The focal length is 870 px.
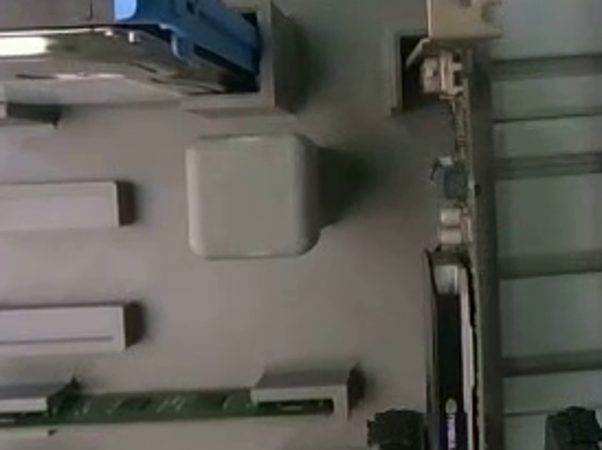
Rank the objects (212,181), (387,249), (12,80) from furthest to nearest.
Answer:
(387,249)
(12,80)
(212,181)

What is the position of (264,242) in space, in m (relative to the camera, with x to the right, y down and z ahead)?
(-0.008, 0.004, 0.204)

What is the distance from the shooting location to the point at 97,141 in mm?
352

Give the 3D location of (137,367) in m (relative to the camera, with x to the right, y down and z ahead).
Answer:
(-0.063, 0.056, 0.359)

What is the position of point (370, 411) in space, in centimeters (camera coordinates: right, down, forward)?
(2.8, 7.4, 34.7)

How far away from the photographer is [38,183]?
1.144ft

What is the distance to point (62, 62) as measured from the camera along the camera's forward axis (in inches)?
8.63

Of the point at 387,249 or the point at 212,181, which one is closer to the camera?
the point at 212,181

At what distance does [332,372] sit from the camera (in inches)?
13.54

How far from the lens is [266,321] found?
35.1cm

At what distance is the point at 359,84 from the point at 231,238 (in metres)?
0.150

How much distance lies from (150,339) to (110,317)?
19 mm

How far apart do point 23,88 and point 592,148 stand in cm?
20.7

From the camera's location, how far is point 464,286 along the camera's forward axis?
262mm

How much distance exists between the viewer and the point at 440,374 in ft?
0.870

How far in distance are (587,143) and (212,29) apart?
0.165 meters

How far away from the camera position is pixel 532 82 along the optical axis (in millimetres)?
334

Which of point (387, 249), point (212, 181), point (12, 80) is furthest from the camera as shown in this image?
point (387, 249)

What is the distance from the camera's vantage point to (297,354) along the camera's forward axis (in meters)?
0.350

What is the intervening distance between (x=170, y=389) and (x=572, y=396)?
0.160 m
